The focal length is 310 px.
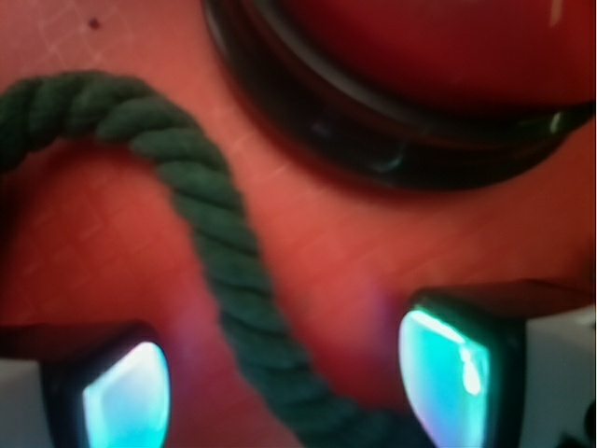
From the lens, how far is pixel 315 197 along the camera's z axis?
66 mm

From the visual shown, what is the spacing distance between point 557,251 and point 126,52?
11.1 cm

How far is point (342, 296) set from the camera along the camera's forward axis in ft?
0.219

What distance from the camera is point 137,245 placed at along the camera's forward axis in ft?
0.213

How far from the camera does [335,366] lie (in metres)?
0.068

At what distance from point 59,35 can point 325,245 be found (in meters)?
0.075

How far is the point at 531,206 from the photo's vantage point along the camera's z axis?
0.070 metres

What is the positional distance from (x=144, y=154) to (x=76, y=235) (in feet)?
0.082

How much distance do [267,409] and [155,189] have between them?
0.054 meters

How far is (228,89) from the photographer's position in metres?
0.064

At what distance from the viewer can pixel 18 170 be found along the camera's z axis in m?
0.062

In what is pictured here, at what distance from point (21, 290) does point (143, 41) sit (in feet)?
0.199

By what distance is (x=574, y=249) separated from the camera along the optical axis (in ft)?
0.233

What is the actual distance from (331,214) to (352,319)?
0.077 ft

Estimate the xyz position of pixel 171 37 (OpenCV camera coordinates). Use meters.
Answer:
(-0.024, -0.041, 0.064)

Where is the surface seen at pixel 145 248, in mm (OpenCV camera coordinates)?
(-29, 4, 65)

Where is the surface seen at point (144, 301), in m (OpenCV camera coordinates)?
(-0.030, 0.016, 0.065)

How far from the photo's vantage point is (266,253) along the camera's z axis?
0.218 feet
